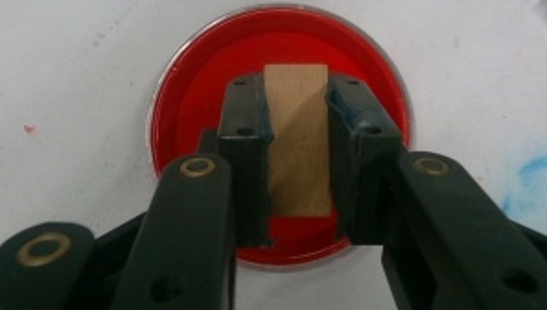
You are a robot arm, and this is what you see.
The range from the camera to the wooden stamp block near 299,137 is 9.1cm.
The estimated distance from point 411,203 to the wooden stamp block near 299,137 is 3.1cm.
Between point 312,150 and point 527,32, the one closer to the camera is point 312,150.
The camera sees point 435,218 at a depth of 6.2cm.
